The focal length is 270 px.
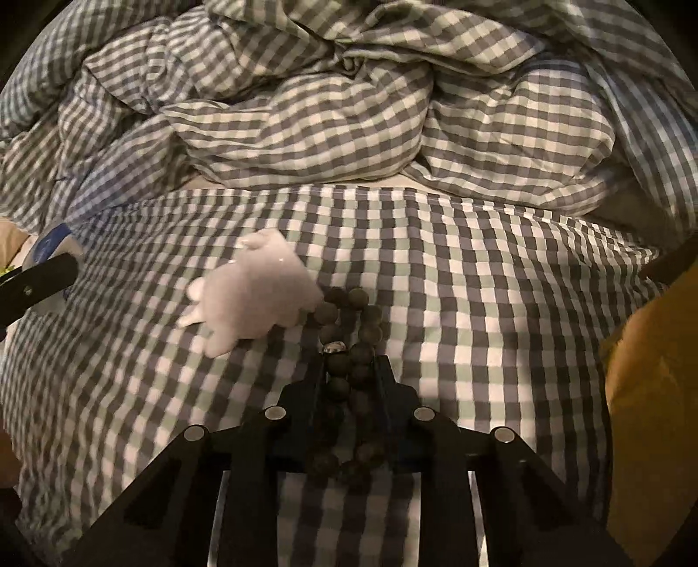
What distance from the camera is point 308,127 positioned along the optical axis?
0.19 meters

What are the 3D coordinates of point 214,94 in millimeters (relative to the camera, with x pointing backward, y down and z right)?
(-191, -199, -135)

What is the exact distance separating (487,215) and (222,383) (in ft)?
0.69

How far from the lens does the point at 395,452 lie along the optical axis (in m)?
0.06

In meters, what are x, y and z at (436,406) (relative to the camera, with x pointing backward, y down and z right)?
(-0.115, 0.054, 0.042)

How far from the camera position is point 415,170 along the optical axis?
227 millimetres

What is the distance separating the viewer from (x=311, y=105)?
183 mm

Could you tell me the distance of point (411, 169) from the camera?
0.23 m

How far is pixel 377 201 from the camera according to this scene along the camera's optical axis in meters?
0.20

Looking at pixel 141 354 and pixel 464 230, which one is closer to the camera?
pixel 141 354

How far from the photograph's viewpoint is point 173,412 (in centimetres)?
11.2

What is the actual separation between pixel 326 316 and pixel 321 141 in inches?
5.66

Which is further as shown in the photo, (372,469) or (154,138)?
(154,138)

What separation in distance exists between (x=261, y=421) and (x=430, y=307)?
0.359 feet

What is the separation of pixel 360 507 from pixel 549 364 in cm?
12.6

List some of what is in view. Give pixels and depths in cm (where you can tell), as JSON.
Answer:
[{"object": "cardboard box", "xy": [655, 371]}, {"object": "figurine", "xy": [258, 301], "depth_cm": 12.4}, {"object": "dark bead bracelet", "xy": [349, 345]}]

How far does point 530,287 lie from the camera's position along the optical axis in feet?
0.49

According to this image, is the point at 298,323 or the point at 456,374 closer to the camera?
the point at 456,374
